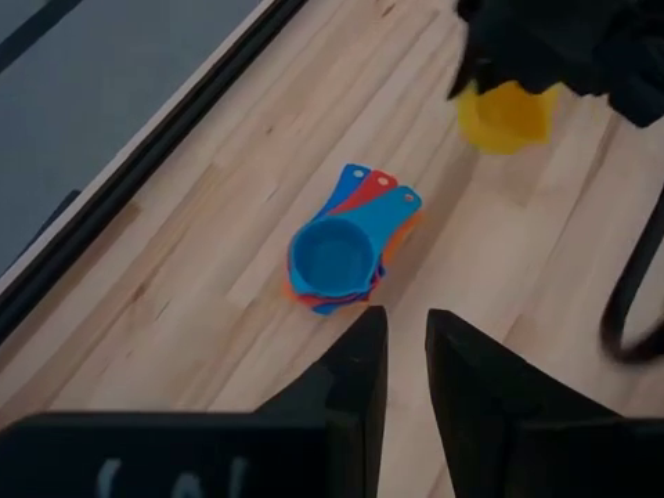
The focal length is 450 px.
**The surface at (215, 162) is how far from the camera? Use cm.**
Maybe 47.0 cm.

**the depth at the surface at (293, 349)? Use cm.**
Depth: 42.0 cm.

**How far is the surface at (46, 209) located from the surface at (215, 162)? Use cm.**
~108.6 cm

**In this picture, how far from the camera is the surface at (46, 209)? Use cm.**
Its depth is about 132.0 cm.

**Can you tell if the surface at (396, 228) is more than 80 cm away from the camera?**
nope

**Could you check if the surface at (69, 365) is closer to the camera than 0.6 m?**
yep

